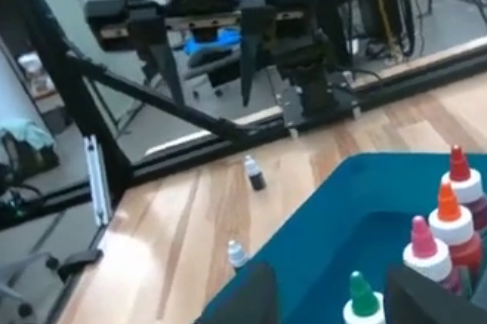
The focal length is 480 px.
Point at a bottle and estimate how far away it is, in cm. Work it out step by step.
Pixel: (450, 219)
Opposite edges: (438, 198), (478, 275)
Span in the image = sqrt((478 - 438)^2 + (275 - 198)^2) = 87 px
Actual span ≈ 6.0 cm
Depth = focal length * actual span / span in the image = 480 * 6.0 / 87 = 33.1 cm
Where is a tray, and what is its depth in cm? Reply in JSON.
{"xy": [345, 233], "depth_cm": 50.4}
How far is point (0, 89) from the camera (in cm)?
409.9
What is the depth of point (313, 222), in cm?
46.5
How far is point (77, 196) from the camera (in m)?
0.849
